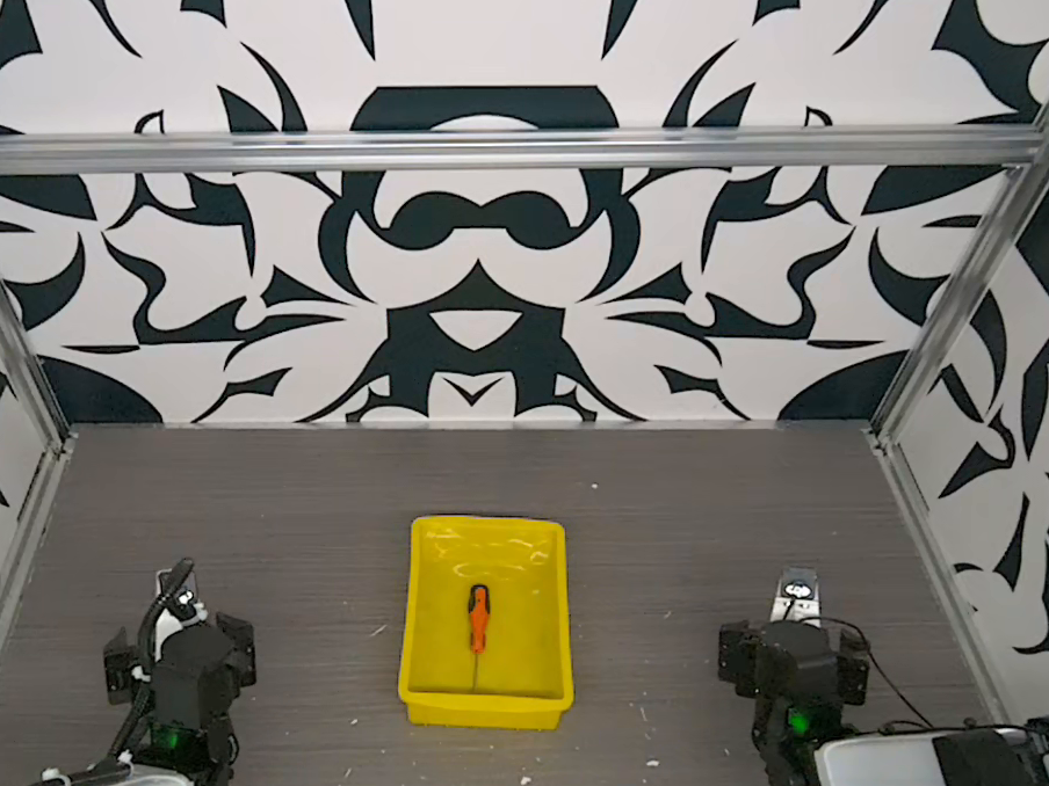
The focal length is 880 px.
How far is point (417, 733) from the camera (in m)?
0.948
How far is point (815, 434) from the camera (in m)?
1.249
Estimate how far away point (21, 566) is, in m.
1.149
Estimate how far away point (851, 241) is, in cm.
106.7
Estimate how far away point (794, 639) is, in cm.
75.4
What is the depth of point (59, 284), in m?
1.099
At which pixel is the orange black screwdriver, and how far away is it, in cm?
(479, 599), 102.7 cm
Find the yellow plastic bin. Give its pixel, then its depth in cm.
(520, 677), 99.0 cm
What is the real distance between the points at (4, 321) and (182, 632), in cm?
60.2
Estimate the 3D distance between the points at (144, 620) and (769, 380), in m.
0.923
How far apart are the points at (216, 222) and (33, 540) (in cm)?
49.3
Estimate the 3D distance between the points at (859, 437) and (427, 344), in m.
0.628
